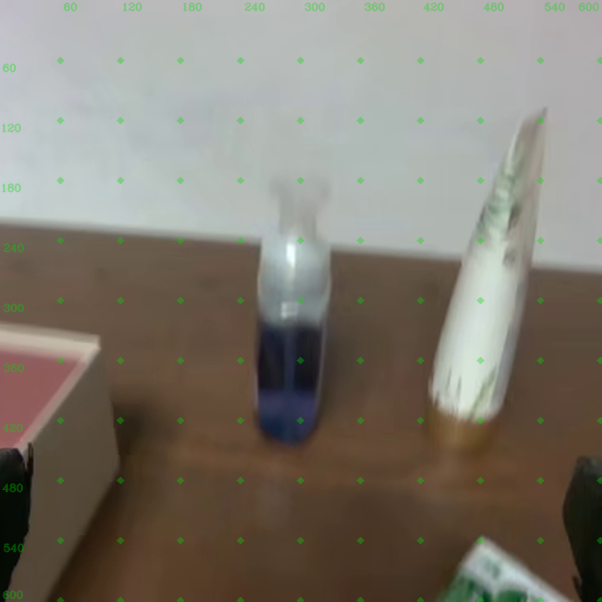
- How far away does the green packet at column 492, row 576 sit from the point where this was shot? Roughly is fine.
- approx. 248 millimetres
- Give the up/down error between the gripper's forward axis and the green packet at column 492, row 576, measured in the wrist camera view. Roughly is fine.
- down 148 millimetres
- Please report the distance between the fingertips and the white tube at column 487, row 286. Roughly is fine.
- approx. 239 millimetres
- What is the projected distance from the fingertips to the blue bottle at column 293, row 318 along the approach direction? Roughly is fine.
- approx. 207 millimetres
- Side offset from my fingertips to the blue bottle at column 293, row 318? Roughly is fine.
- left 3 millimetres
